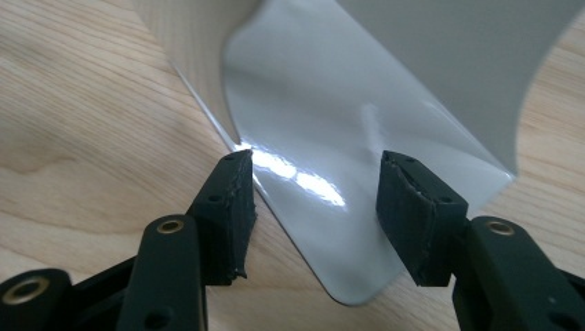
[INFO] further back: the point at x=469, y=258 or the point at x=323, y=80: The point at x=323, y=80.
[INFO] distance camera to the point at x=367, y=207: 3.9 inches.
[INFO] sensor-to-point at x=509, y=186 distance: 4.6 inches.
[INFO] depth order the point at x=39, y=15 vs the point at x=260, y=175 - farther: The point at x=39, y=15.
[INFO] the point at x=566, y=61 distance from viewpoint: 5.6 inches.
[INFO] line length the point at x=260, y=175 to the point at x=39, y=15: 5.5 inches.
